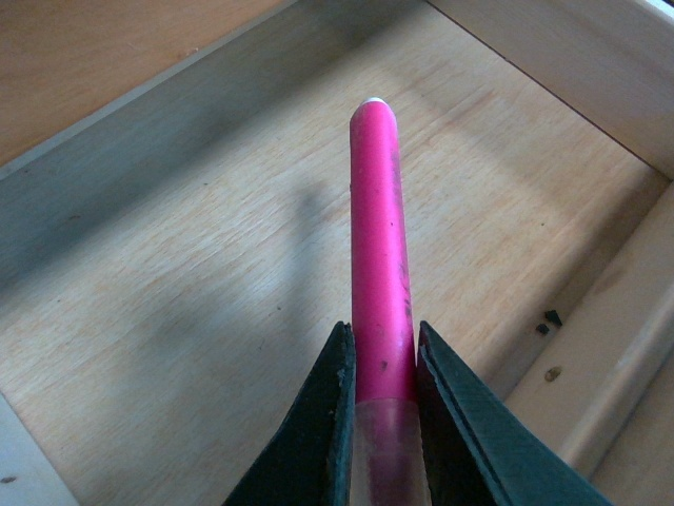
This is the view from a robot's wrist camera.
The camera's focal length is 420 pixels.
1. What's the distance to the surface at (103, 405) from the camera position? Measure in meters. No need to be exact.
It's roughly 0.18m from the lens.
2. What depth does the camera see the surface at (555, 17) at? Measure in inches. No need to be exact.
Depth: 9in.
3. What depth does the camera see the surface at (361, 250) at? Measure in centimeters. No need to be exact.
Around 11cm.
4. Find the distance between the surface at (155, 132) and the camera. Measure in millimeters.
Looks like 239mm.
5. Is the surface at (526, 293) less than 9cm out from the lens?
no
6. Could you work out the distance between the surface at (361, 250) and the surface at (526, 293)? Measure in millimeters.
approx 144mm
